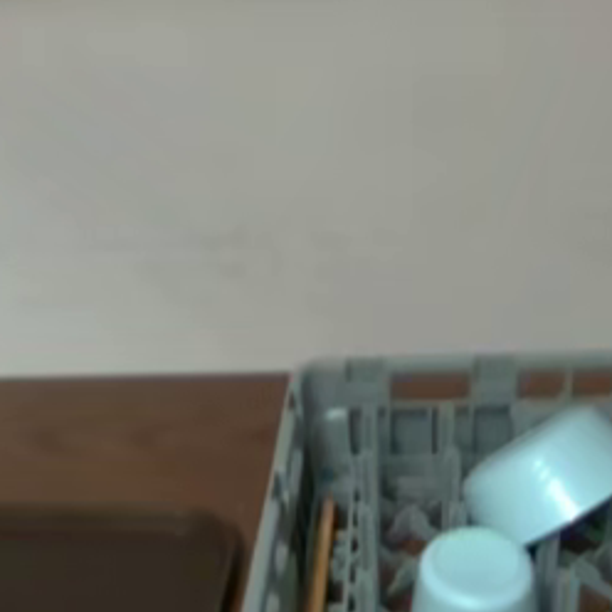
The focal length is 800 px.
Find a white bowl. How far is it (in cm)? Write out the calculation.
Pixel: (556, 475)
Endpoints: (526, 435), (578, 520)
Apparent span = √((578 − 526)² + (520 − 435)²) = 100 px
True span ≈ 5.6 cm
Depth = focal length × true span ÷ apparent span = 800 × 5.6 ÷ 100 = 44.8 cm
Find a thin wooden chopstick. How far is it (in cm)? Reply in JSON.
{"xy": [324, 521], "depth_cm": 55.9}
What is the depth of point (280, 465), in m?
0.498
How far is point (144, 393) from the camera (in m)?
0.774
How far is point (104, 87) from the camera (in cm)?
67.5
